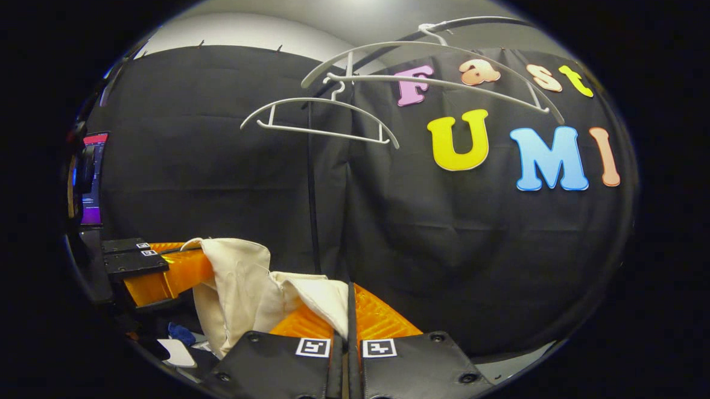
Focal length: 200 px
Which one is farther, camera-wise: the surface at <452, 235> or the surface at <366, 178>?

the surface at <366, 178>

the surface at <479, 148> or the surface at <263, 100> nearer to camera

the surface at <479, 148>

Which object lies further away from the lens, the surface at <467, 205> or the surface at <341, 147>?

the surface at <341, 147>

